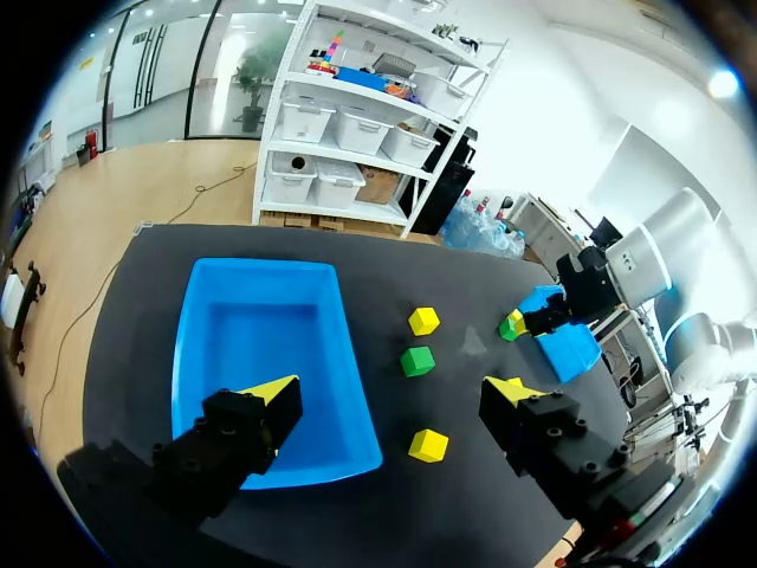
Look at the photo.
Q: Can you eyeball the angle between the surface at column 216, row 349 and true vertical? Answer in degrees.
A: 88
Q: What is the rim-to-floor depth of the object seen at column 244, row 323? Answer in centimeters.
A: 7
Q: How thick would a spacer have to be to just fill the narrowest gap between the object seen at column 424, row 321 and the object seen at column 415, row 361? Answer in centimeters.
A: 4
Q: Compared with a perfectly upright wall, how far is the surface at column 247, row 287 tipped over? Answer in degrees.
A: 3
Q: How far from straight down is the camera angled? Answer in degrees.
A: 48
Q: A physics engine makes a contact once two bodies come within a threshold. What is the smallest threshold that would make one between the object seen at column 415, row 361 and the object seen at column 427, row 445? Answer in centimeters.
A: 8
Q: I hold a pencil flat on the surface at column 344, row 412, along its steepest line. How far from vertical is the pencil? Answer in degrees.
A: 6
